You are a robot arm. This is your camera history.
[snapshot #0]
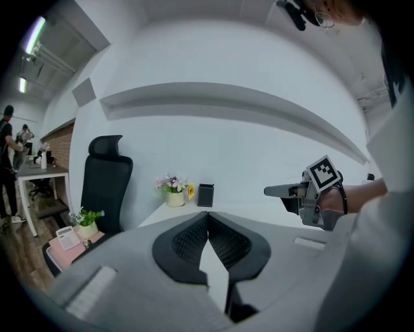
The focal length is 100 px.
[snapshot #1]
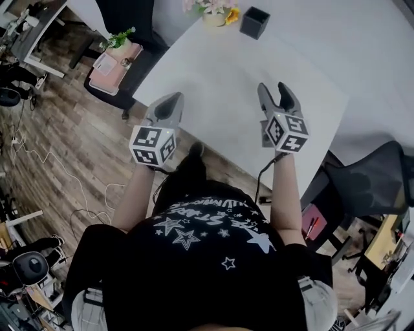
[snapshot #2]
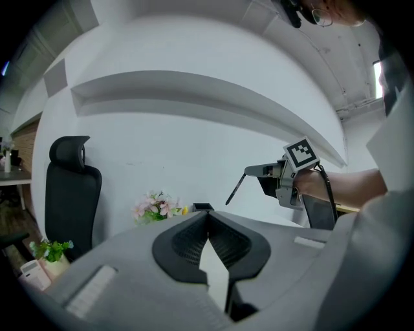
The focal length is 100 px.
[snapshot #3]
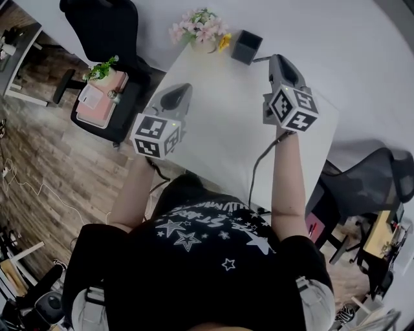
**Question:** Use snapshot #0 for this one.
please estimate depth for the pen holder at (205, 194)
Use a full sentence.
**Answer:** The camera's distance to the pen holder at (205, 194) comes out to 549 mm.

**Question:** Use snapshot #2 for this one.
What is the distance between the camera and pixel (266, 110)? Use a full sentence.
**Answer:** In camera coordinates, pixel (266, 110) has a depth of 550 mm.

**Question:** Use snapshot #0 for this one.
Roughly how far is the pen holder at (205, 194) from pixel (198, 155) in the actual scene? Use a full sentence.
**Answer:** The vector from the pen holder at (205, 194) to pixel (198, 155) has a length of 254 mm.

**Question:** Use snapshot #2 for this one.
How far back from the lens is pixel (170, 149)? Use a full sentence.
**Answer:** Looking through the camera, pixel (170, 149) is about 477 mm away.

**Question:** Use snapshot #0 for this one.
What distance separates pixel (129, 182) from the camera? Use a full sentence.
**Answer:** In camera coordinates, pixel (129, 182) has a depth of 647 mm.

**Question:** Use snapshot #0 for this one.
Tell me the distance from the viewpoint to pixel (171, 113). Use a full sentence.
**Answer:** The estimated depth of pixel (171, 113) from the camera is 635 mm.

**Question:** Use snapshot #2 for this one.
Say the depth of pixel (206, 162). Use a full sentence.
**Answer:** The depth of pixel (206, 162) is 513 mm.

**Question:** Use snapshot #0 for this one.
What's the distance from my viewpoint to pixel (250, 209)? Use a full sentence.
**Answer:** From where the picture was taken, pixel (250, 209) is about 532 mm away.

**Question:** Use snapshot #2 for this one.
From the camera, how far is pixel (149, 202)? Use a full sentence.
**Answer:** Pixel (149, 202) has a depth from the camera of 309 mm.

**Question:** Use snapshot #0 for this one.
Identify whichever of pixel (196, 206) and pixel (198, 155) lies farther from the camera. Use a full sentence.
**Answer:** Comparing how far pixel (196, 206) and pixel (198, 155) are from the camera, the farther is pixel (198, 155).

